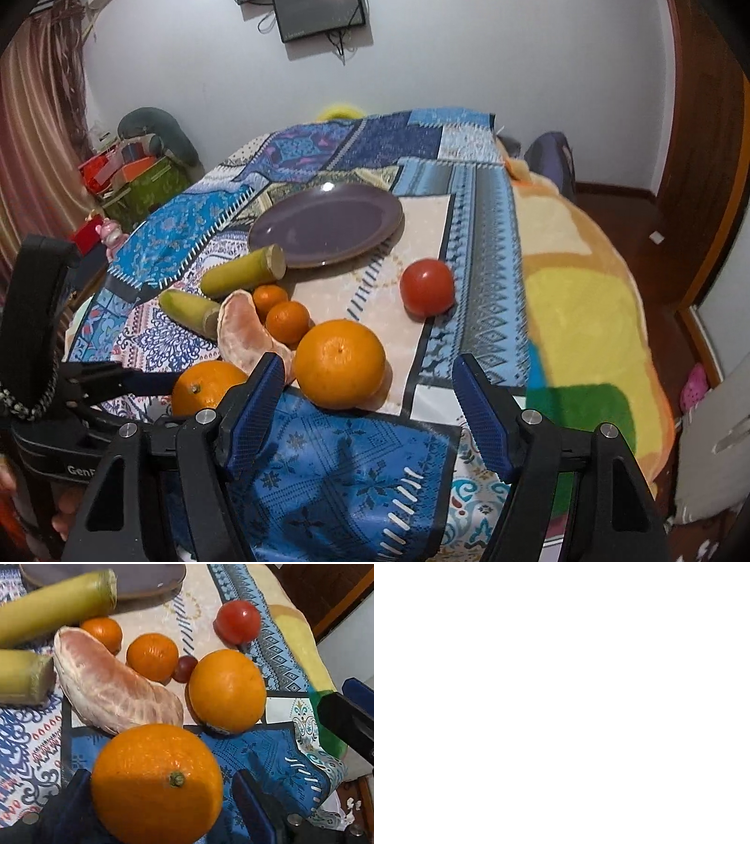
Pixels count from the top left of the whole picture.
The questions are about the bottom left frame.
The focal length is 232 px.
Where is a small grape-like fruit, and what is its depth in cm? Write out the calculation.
Pixel: (184, 668)
Opposite edges: (177, 682), (190, 656)
Size in pixels = sqrt((190 - 177)**2 + (682 - 656)**2) = 29 px
Physical size ~ 2.4 cm
Depth = focal length * physical size / size in pixels = 232 * 2.4 / 29 = 19.2 cm
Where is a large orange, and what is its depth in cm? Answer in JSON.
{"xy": [157, 787], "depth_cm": 9.2}
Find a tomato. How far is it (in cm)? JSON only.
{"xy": [238, 621], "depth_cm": 20.9}
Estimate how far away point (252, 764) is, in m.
0.169
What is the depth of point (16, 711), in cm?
13.3
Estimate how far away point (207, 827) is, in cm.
10.0
